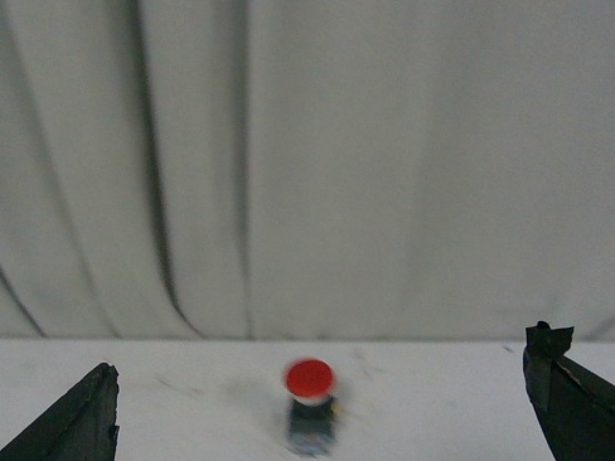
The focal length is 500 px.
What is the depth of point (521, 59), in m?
0.317
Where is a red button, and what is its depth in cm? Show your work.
Pixel: (309, 379)
Edges: (284, 379), (334, 379)
Span in the image = 334 - 284 = 50 px
True span: about 3.7 cm
Distance from the camera = focal length * true span / span in the image = 500 * 3.7 / 50 = 37.0 cm
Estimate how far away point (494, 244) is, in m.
0.409
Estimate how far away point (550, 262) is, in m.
0.417
